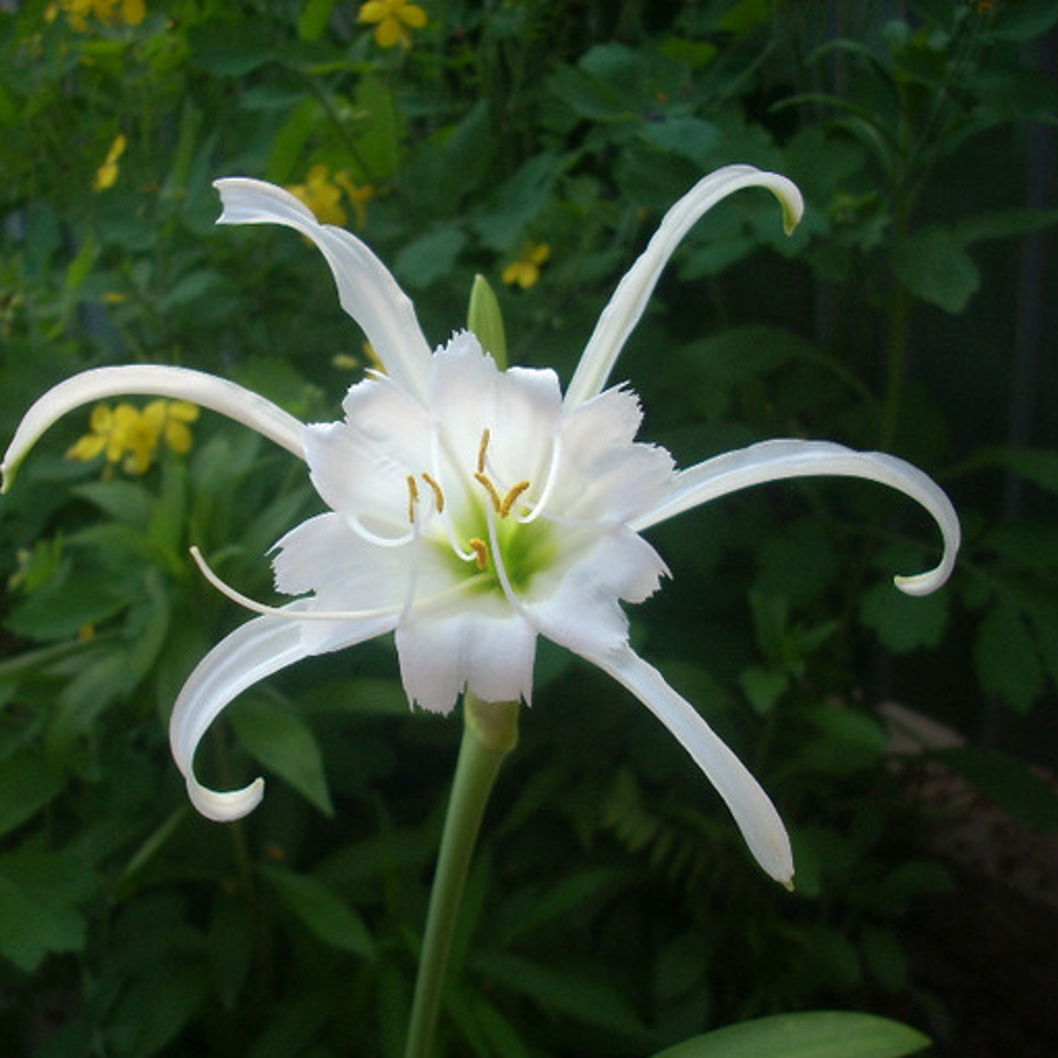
Q1. Please report the distance between the lens and the spot at (420, 432).
A1. About 25.5 centimetres

Q2. The long curved petal near (814, 463) is how far from the camera?
A2. About 24.1 centimetres

Q3. I'd like the distance from the camera to the spot at (368, 571).
A3. About 24.8 centimetres

